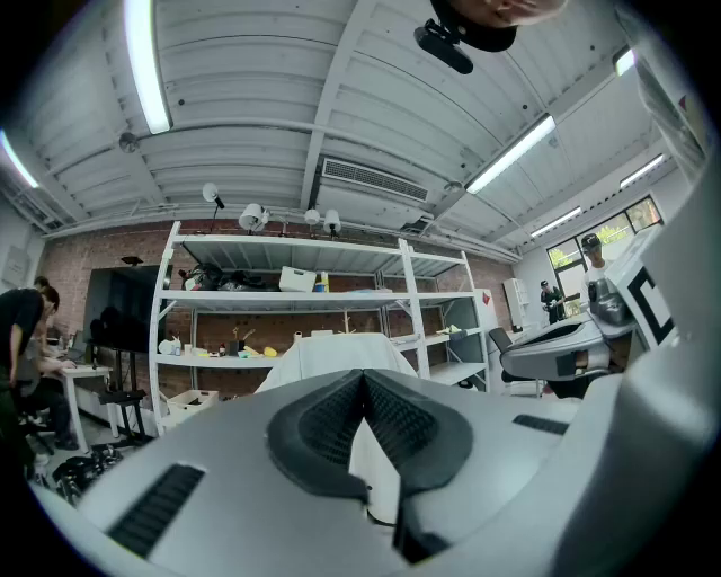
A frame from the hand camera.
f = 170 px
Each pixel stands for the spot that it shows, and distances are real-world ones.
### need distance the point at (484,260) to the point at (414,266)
roughly 2.74 m

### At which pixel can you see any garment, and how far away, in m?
(328,358), 0.40 m

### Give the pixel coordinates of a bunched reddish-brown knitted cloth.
No bunched reddish-brown knitted cloth in view, so I can't say.

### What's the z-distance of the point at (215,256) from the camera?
roughly 1.20 m

